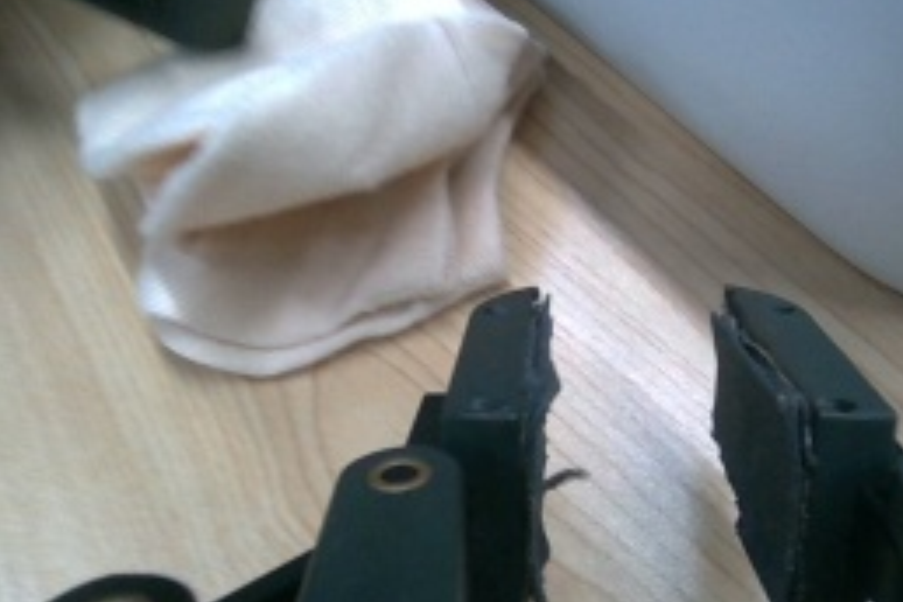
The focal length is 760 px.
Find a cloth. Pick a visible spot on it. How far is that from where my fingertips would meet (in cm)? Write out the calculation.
Where the fingertips would meet: at (625, 351), depth ≈ 11.2 cm
Cloth: at (306, 145), depth ≈ 13.5 cm
Forward = object depth − fingertip depth = 13.5 − 11.2 = 2.3 cm
Right of the fingertips ≈ -5.5 cm
Down from the fingertips ≈ -3.5 cm
Straight-line distance = √(forward² + right² + down²) = √(2.3² + (-5.5)² + (-3.5)²) = 6.9 cm
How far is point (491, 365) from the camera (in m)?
0.08
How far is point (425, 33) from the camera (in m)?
0.14
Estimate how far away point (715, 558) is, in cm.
12.0
